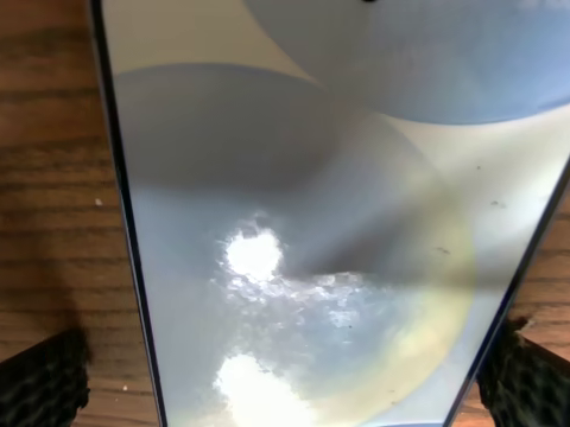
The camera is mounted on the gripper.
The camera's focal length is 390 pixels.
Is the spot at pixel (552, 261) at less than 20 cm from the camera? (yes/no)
yes
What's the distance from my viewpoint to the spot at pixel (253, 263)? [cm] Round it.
8 cm
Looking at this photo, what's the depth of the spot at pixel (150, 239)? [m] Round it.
0.08 m
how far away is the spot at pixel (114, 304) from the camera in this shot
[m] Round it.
0.09 m
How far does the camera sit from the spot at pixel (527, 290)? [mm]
89 mm
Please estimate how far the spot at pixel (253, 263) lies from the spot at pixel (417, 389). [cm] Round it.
6 cm
